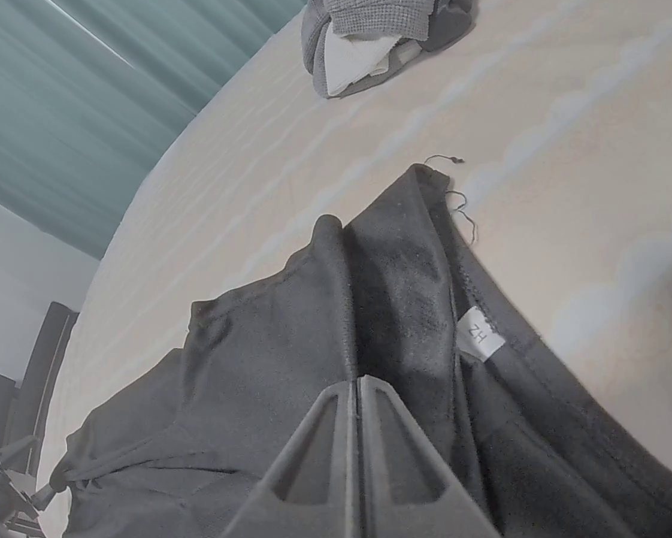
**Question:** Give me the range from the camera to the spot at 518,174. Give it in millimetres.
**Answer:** The estimated depth of the spot at 518,174 from the camera is 125 millimetres.

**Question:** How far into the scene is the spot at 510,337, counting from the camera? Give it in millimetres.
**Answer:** The distance between the lens and the spot at 510,337 is 103 millimetres.

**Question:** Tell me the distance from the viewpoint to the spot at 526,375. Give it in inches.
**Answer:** The spot at 526,375 is at a depth of 3.7 inches.

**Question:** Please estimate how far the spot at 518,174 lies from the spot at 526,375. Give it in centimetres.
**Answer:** In the real scene, the spot at 518,174 and the spot at 526,375 are separated by 8.8 centimetres, point to point.

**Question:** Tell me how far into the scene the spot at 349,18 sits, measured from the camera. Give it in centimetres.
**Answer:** Measured from the camera, the spot at 349,18 is 19.4 centimetres away.

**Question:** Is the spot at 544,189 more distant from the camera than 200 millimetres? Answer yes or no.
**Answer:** no

